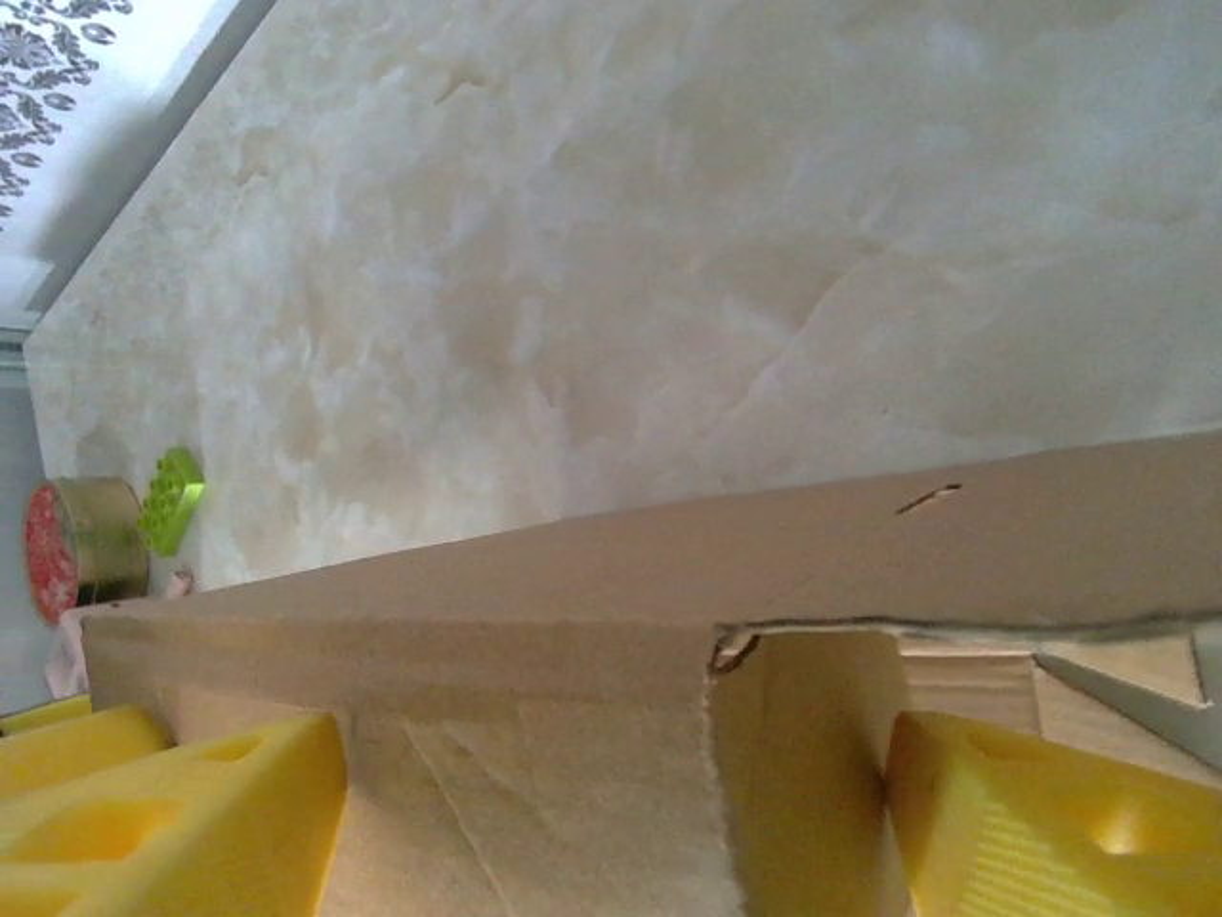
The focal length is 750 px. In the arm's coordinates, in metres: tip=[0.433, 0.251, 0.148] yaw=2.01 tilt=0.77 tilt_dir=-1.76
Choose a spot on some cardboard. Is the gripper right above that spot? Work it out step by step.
Cardboard: pixel (579, 736)
Where the gripper would land: (616, 750)
Offset right in the picture ~ 0.007 m, ignoring height (the point only appears left of the landing spot because of the viewpoint)
Offset up in the picture ~ 0.008 m
Picture right, in the arm's axes = (cos(yaw), sin(yaw)) = (cos(2.01), sin(2.01)) = (-0.425, 0.905)
Picture up, in the arm's axes = (-sin(yaw), cos(yaw)) = (-0.905, -0.425)
Move = offset right * picture right + offset up * picture up = 0.007 * (-0.425, 0.905) + 0.008 * (-0.905, -0.425) = (-0.010, 0.003) m
Goal = tip + move = (0.433, 0.251) + (-0.010, 0.003) = (0.423, 0.254) m
Length of the move = sqrt((-0.010)**2 + 0.003**2) = 0.010 m
Lined up (within 0.02 m)? 0.010 < 0.02, so yes
